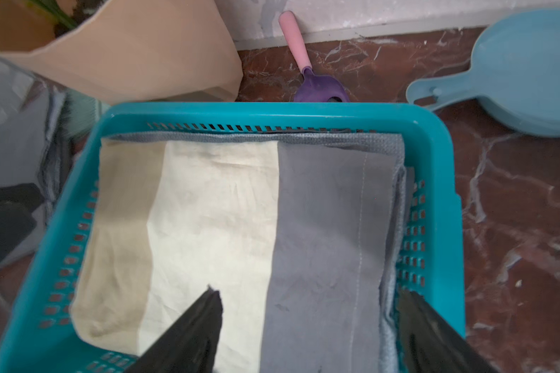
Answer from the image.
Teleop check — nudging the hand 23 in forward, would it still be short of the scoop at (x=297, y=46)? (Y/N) N
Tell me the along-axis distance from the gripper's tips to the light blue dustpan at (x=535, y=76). Roughly 21 cm ahead of the tips.
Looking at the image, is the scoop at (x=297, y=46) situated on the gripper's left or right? Left for the scoop at (x=297, y=46).
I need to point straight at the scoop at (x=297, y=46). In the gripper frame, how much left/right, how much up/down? The gripper should go 2 cm to the left and 8 cm up.
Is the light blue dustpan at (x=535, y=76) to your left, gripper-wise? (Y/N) N
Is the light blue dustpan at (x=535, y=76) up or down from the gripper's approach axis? Go up.
